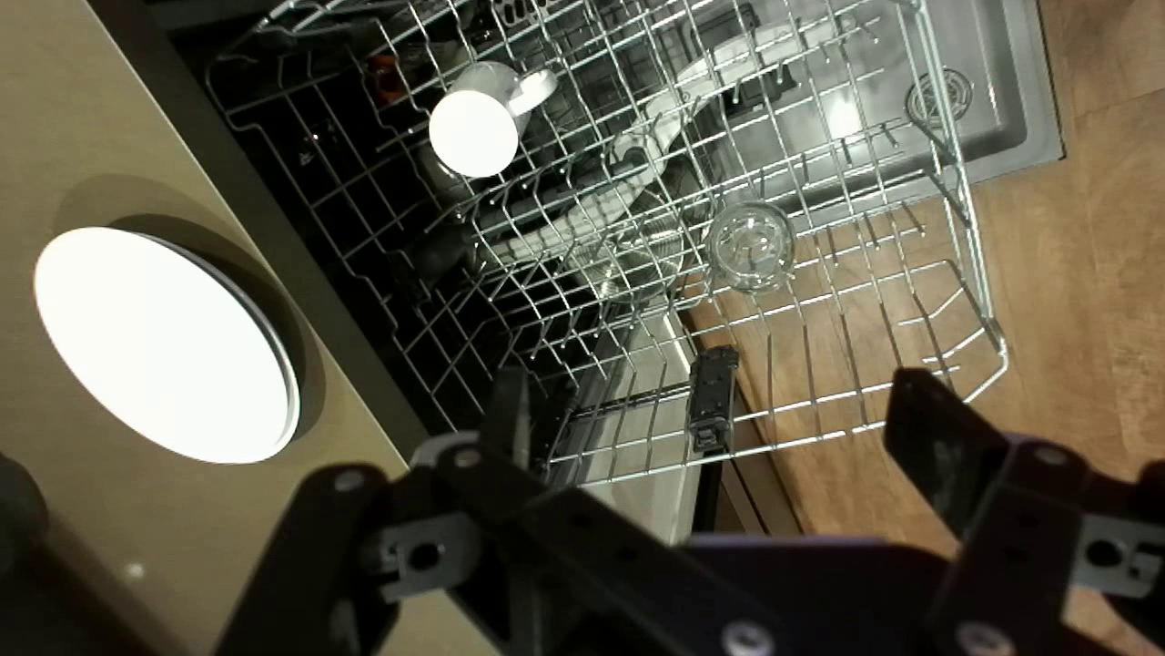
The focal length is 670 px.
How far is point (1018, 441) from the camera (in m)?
0.12
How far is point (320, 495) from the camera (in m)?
0.10
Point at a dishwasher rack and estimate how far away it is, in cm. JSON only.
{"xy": [329, 83], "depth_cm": 71.0}
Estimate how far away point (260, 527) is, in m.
0.67
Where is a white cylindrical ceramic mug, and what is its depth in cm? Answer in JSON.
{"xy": [479, 119], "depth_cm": 60.0}
